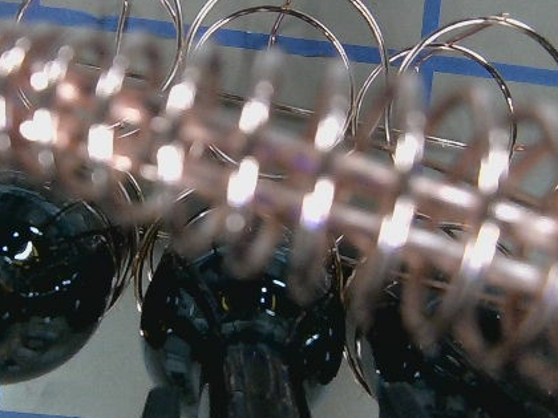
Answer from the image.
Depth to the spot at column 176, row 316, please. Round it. 21 centimeters
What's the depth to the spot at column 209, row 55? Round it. 35 centimeters
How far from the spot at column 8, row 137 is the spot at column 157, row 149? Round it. 7 centimeters
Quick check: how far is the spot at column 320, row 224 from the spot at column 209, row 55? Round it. 21 centimeters
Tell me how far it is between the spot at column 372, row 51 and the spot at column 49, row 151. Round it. 22 centimeters
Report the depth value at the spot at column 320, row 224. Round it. 17 centimeters
